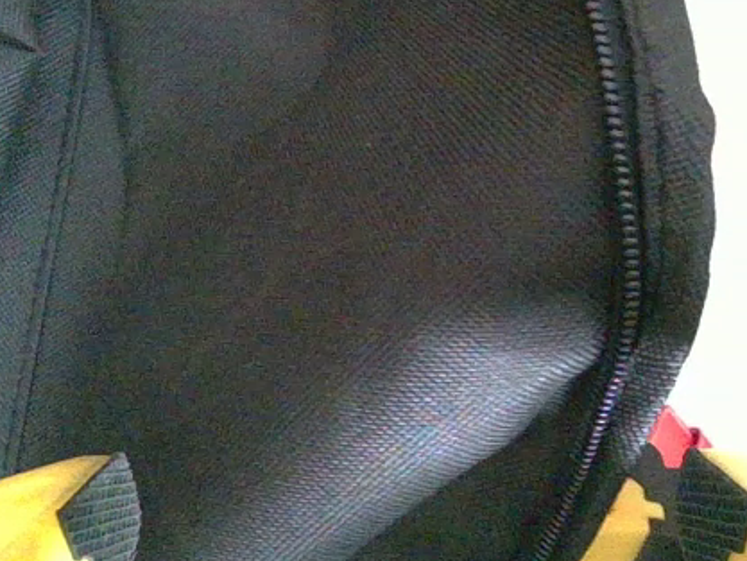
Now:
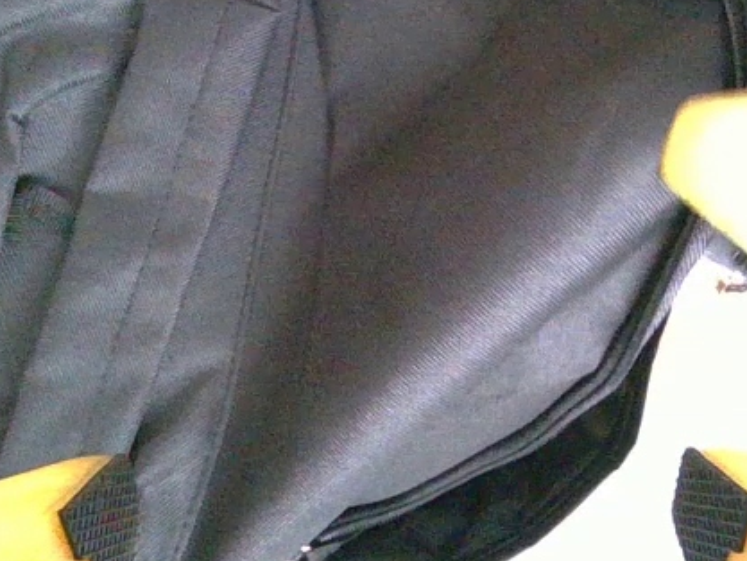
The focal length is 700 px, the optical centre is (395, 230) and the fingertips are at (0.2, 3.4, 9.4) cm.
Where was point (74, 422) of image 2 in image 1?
out of view
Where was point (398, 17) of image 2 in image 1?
[214, 30]
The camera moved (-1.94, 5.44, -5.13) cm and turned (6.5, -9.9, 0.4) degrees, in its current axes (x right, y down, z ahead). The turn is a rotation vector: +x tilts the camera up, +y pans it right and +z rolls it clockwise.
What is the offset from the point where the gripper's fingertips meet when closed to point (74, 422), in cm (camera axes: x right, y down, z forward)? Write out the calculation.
In image 1: out of view, so can't triangulate
Depth ≈ 20.7 cm
Right of the camera = (x - centre x) * depth / focal length = (74 - 395) * 20.7 / 700 = -9.5 cm
Down from the camera = (y - centre y) * depth / focal length = (422 - 230) * 20.7 / 700 = 5.7 cm
Offset = (right, down, depth) - fingertips = (-9.5, 5.7, 20.7) - (0.2, 3.4, 9.4) = (-9.7, 2.3, 11.3) cm
If I closed now, would that point be between the fingertips? no
